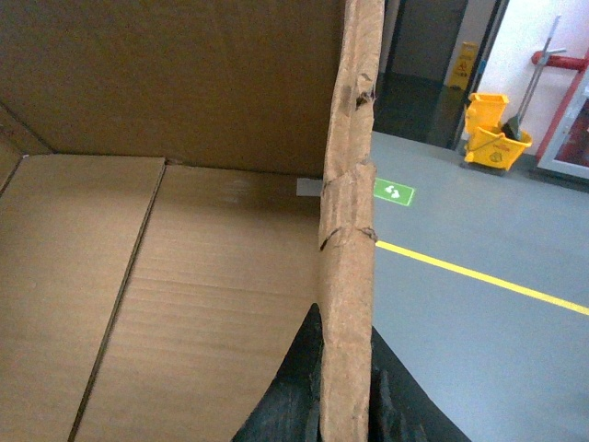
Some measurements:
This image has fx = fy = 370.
Depth estimate for the surface at (210, 226), please. -> 11.6 inches
How far away from the viewer does the surface at (191, 348) sit? -> 9.7 inches
Could you check if the surface at (226, 280) is closer to the camera than 5.9 inches? -> nope
